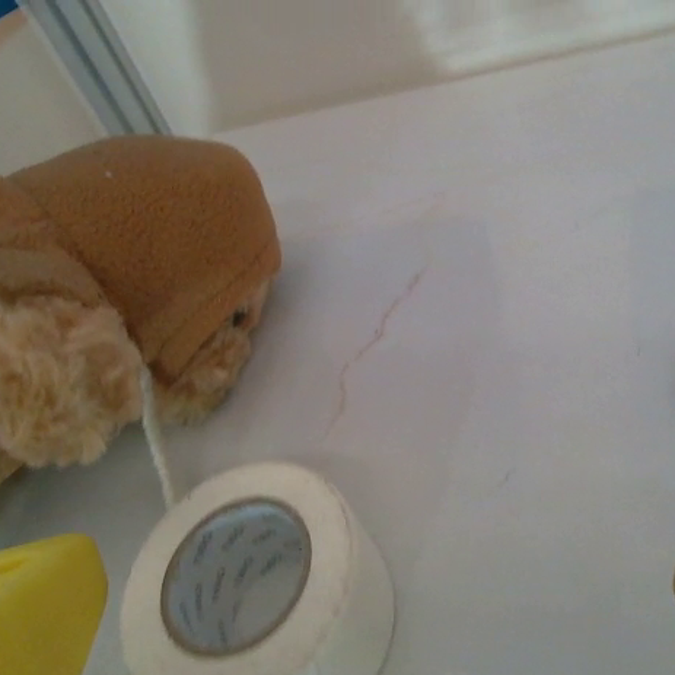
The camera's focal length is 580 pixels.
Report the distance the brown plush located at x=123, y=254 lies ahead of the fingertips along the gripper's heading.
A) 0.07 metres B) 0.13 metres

B

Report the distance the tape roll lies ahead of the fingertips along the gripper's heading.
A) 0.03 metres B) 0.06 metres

B

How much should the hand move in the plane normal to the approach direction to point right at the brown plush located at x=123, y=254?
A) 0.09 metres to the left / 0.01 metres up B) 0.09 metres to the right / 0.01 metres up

A

